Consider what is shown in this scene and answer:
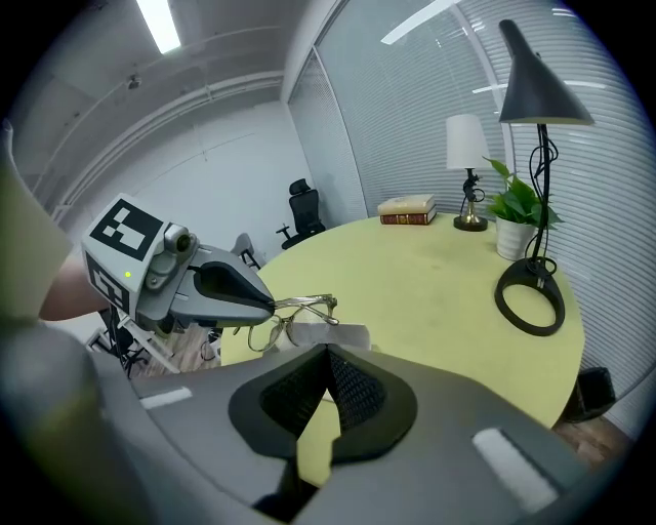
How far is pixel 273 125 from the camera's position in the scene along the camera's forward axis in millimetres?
1792

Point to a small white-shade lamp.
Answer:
(466, 145)

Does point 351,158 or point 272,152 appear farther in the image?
point 272,152

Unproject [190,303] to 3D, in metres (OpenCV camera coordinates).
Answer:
(-0.126, 0.035, 0.112)

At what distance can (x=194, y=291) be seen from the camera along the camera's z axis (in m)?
0.12

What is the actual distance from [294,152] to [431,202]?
227.0 centimetres

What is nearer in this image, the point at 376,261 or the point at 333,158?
the point at 376,261

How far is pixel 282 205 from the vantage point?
227.2 cm

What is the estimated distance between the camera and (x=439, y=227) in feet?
1.68

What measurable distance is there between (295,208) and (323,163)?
0.78 m

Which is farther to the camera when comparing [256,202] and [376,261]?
[256,202]

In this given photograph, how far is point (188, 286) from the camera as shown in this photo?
0.12 meters

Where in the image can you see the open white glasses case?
[343, 335]

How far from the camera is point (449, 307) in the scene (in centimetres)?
22.3

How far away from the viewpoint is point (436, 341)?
0.18 meters

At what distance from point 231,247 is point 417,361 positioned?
263.0 centimetres

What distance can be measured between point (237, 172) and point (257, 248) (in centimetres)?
120.6

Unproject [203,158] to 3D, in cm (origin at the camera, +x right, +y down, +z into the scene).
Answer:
(-180.7, -154.8, 161.8)

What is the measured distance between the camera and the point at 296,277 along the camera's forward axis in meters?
0.49
